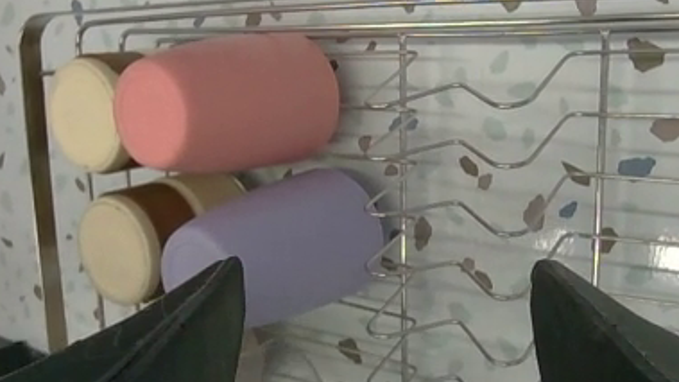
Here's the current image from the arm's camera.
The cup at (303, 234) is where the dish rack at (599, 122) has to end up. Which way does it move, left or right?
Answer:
Left.
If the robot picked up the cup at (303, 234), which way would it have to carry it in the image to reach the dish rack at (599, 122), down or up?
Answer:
Up.
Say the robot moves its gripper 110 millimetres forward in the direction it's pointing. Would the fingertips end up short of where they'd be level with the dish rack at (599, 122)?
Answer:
Yep.
